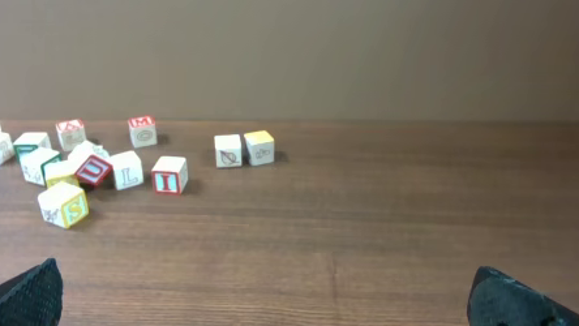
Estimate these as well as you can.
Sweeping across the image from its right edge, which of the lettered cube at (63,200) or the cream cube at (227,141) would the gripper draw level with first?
the cream cube
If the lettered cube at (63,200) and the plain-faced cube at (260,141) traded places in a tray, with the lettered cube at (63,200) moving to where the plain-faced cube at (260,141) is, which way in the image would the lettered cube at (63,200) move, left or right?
right
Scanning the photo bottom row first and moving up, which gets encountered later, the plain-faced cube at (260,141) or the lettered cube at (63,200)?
the plain-faced cube
